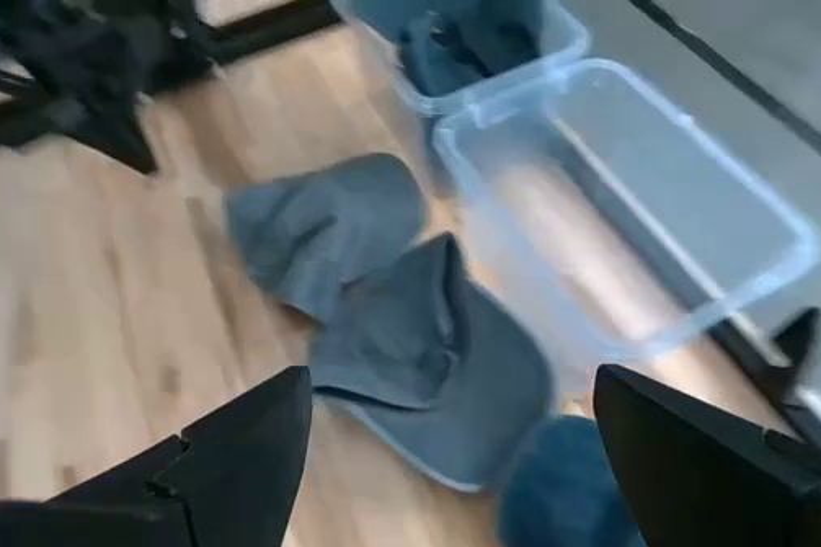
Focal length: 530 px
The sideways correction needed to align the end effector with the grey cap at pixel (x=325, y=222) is 97 mm to the left.
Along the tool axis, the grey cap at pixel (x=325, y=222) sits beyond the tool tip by 416 mm.
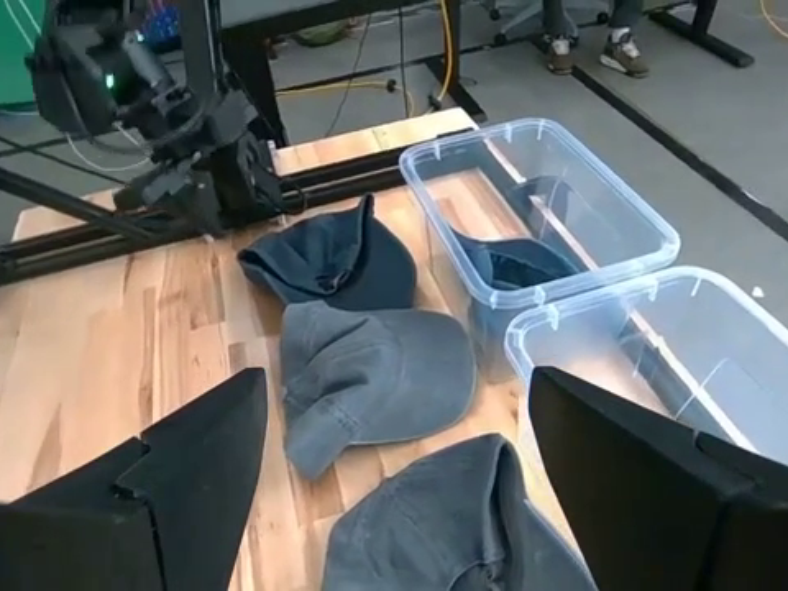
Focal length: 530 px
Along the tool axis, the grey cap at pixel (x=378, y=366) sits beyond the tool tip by 347 mm.
